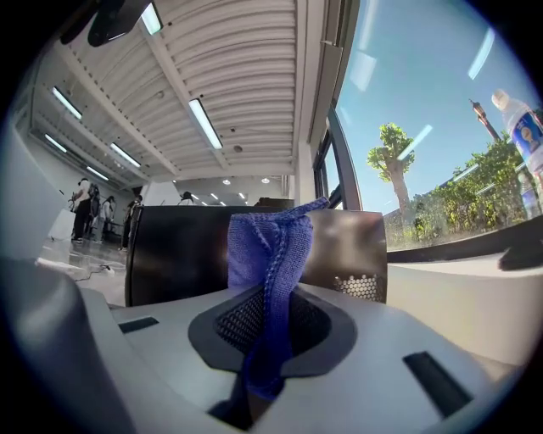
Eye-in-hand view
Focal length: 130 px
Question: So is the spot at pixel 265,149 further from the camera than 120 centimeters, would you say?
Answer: yes

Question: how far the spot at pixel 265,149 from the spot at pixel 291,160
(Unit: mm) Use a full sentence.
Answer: From the spot at pixel 265,149 to the spot at pixel 291,160 it is 797 millimeters.

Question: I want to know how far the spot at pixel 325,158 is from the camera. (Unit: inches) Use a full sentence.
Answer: The spot at pixel 325,158 sits 71.6 inches from the camera.

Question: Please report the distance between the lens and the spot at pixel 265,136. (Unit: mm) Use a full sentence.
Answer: In this image, the depth of the spot at pixel 265,136 is roughly 2689 millimeters.

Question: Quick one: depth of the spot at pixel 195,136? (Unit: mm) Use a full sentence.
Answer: The spot at pixel 195,136 lies at roughly 2503 millimeters from the camera.

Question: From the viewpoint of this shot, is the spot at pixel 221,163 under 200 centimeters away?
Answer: no

